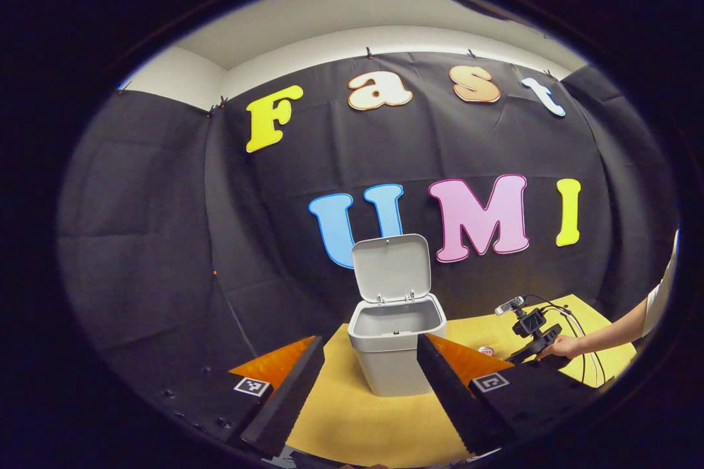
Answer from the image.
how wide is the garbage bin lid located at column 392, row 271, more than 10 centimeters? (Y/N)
Y
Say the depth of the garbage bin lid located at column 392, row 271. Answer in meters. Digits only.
0.536
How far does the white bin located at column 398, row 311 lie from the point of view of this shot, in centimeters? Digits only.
57.2
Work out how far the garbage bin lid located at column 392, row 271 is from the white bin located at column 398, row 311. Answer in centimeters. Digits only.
15.0
